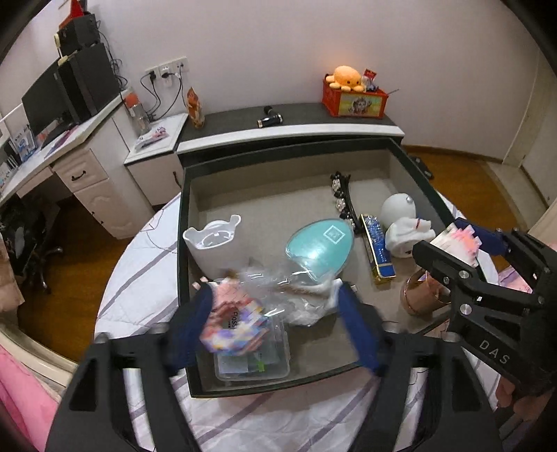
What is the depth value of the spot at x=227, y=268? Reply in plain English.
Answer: Looks like 0.191 m.
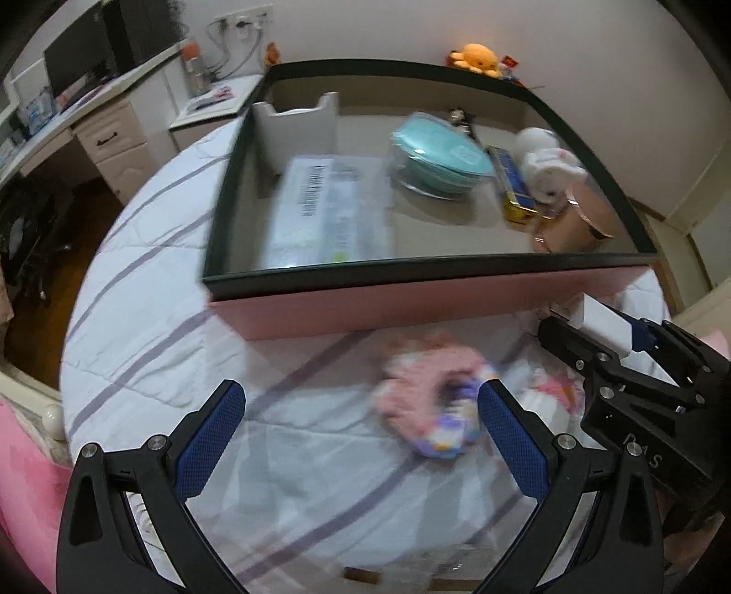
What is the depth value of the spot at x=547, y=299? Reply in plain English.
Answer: Looks like 0.141 m.
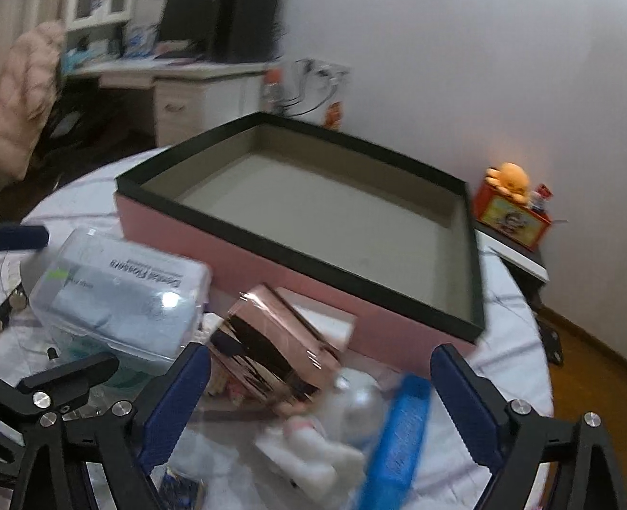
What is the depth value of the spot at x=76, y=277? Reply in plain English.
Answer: Looks like 0.107 m.
